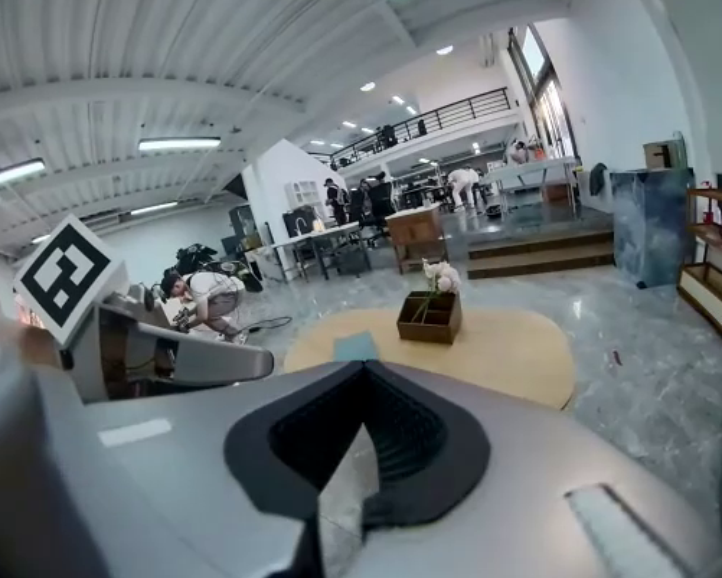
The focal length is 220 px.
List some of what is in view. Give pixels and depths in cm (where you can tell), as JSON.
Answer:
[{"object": "crouching person", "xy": [203, 296]}, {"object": "table", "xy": [519, 355], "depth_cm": 51.6}]

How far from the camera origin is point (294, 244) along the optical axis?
381.2 centimetres

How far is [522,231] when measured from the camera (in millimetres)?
2089

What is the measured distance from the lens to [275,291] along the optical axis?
3.661 metres

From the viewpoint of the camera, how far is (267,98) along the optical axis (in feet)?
6.768

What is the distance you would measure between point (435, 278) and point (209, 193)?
18.759 feet

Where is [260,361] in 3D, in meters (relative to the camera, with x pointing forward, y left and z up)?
(0.135, 0.065, -0.048)

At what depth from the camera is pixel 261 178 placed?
3.670 metres

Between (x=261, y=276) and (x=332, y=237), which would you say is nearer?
(x=332, y=237)

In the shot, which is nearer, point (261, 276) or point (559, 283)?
point (559, 283)

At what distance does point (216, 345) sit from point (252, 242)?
506.7 cm

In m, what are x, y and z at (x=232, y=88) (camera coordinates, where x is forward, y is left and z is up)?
(1.683, 1.560, 2.300)

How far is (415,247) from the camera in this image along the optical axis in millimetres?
2666

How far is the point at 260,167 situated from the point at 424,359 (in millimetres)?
4485

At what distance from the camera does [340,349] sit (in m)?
0.802

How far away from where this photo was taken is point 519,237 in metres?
1.984

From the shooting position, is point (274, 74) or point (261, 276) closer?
point (274, 74)

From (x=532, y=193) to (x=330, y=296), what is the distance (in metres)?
3.499
